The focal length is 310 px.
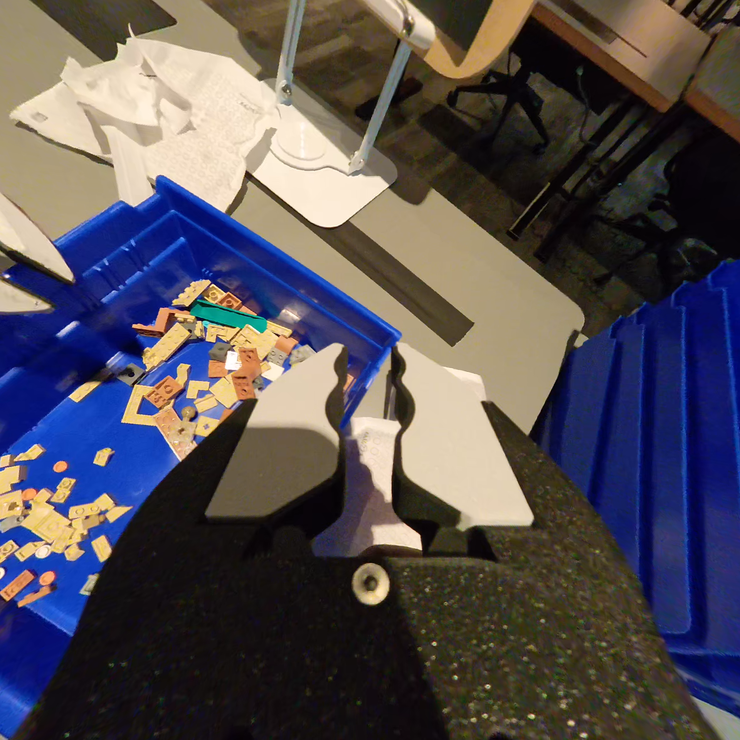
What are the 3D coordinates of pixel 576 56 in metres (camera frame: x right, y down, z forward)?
(0.680, -1.032, 1.021)

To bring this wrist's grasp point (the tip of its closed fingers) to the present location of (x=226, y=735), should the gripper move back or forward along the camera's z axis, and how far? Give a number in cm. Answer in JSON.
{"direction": "back", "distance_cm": 10.8}

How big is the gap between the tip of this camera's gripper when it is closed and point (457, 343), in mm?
241

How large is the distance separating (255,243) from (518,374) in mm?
310

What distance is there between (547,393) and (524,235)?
63.35 inches

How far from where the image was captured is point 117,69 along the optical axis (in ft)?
1.013

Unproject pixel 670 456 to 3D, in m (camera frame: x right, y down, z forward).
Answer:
(0.203, 0.059, 0.210)

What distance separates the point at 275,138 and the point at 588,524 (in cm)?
48.4

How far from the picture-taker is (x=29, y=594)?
20.3 centimetres

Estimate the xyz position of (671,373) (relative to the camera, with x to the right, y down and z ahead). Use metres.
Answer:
(0.235, 0.003, 0.242)

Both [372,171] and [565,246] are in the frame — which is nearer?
[372,171]

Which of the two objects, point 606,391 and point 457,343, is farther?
point 457,343

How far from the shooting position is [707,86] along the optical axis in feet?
3.028

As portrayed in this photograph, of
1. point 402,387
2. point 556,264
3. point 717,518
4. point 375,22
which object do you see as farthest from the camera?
point 375,22

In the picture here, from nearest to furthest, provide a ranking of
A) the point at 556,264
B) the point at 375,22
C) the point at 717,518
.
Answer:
the point at 717,518, the point at 556,264, the point at 375,22

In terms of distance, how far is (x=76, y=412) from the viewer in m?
0.247

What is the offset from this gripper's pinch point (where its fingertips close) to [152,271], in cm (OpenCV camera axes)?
(-17.8, -7.1, 11.0)

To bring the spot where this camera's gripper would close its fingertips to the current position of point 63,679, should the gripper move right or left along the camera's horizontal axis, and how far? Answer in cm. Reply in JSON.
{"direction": "left", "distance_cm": 4.2}

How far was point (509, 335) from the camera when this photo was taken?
1.258ft

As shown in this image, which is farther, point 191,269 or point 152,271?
point 191,269

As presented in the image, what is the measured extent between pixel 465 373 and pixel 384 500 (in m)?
0.147

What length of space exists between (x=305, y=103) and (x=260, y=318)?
1.132ft

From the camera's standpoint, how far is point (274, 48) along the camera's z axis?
1.662 metres

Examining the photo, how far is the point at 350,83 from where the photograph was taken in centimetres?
174.3

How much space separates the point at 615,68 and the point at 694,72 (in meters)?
0.381

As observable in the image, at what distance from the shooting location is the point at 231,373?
0.275 metres

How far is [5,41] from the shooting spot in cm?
34.9
